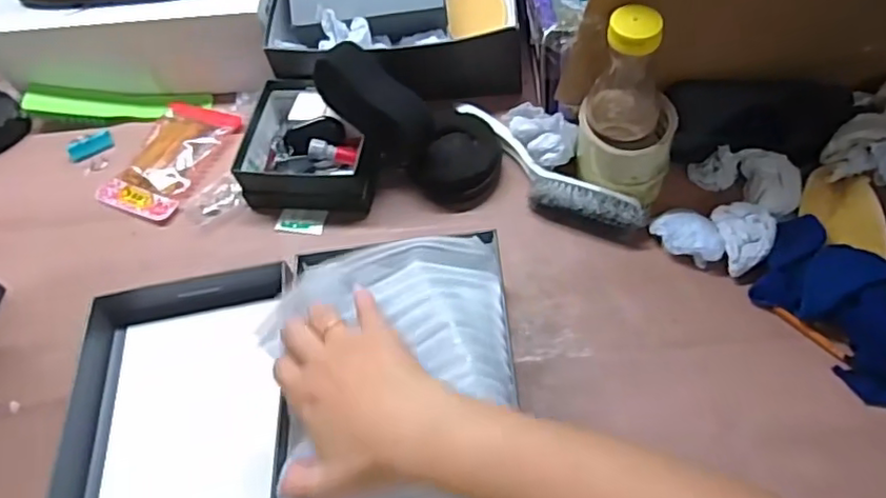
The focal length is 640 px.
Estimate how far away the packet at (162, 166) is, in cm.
67.1
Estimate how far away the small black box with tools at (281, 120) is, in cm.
63.7
